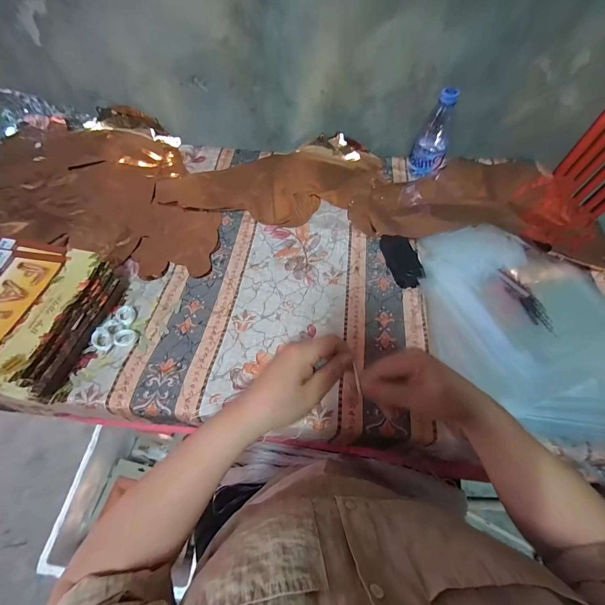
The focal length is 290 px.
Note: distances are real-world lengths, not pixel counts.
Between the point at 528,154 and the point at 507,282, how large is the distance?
344 mm

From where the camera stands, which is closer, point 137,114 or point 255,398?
point 255,398

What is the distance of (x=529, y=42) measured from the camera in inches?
18.76

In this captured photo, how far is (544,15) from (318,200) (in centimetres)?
43.8

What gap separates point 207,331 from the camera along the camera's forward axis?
0.46 meters

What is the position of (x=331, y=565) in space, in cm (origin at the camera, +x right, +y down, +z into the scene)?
(2.2, 19.6, 21.7)

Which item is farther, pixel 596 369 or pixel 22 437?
pixel 22 437

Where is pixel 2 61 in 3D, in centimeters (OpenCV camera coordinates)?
(-59.5, -47.8, 57.8)

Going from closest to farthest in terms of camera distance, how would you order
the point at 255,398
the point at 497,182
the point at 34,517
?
the point at 255,398, the point at 497,182, the point at 34,517

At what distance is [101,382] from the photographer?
0.40 meters

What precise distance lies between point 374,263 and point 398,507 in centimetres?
36.7

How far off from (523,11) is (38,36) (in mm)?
826

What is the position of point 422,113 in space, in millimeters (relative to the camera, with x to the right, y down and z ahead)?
(242, -380, 586)

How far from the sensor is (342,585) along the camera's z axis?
0.669ft

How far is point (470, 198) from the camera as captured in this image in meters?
0.56

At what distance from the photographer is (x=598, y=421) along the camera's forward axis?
0.38m

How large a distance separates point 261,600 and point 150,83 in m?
0.79

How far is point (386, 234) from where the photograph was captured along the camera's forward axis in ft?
1.79

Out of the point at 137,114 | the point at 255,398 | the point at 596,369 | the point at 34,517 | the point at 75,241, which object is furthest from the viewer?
the point at 34,517

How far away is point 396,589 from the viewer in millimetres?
208

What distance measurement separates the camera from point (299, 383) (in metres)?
0.27

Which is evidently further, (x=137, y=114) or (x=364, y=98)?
(x=137, y=114)

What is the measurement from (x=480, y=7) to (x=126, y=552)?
2.663ft
